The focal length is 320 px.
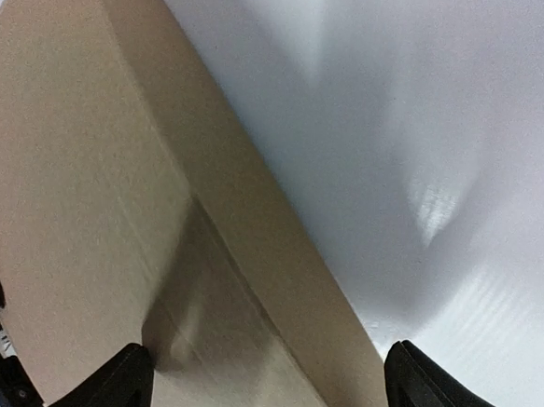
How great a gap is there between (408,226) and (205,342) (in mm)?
88

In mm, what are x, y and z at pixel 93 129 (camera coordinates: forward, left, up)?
(90, 57, 23)

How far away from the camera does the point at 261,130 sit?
0.144 meters

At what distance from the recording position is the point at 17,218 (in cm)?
11.7

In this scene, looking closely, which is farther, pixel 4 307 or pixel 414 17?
pixel 4 307

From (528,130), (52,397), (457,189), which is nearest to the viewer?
(528,130)

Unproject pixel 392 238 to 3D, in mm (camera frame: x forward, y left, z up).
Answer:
(127, -50, -15)

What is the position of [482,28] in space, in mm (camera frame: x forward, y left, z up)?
(81, -71, 59)

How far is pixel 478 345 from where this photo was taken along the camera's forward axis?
4.65 inches

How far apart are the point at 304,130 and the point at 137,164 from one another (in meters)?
0.073

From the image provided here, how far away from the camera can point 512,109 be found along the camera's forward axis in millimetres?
85

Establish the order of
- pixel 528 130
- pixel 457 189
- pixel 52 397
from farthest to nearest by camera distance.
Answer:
pixel 52 397
pixel 457 189
pixel 528 130

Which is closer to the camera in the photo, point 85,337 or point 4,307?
point 85,337

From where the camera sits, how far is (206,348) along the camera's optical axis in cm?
8.6

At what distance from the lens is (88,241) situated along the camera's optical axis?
0.321 feet

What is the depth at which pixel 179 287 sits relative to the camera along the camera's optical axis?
86 mm

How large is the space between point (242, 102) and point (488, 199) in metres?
0.114

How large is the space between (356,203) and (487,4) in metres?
0.094

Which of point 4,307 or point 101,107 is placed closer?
point 101,107

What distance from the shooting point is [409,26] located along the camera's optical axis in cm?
9.5

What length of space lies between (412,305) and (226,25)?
0.156 m

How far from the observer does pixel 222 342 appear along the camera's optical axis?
8.3cm

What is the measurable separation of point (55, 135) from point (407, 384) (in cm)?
14.6
